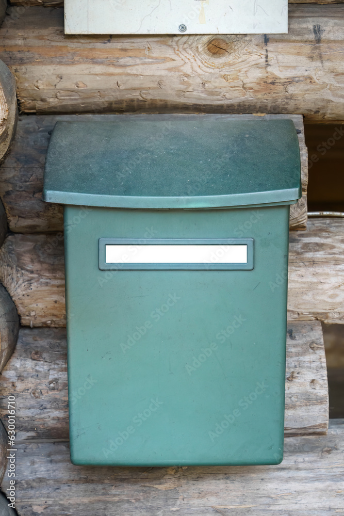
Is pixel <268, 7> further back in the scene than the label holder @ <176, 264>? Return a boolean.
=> True
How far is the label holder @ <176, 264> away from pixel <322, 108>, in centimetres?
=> 31.2
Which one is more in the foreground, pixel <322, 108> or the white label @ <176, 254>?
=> white label @ <176, 254>
